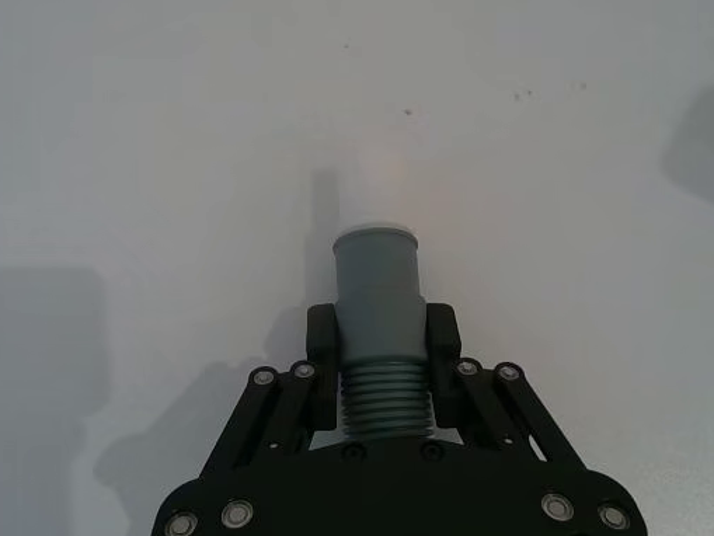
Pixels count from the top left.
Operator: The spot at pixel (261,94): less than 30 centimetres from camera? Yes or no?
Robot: yes
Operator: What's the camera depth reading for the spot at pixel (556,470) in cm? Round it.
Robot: around 10 centimetres
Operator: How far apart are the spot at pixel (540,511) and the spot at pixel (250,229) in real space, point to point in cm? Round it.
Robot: around 13 centimetres
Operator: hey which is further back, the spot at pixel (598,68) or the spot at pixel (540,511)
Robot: the spot at pixel (598,68)
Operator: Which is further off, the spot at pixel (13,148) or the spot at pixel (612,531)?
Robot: the spot at pixel (13,148)
